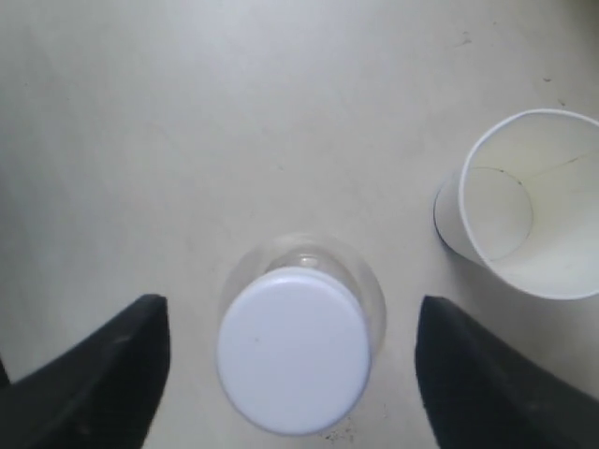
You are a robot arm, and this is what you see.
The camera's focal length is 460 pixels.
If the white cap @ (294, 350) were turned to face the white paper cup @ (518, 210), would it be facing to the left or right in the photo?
Right.
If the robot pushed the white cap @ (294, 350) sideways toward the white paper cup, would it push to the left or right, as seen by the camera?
Right.
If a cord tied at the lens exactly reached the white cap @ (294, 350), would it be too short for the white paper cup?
Yes.
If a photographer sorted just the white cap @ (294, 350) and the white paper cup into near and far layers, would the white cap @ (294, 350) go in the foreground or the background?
The foreground.
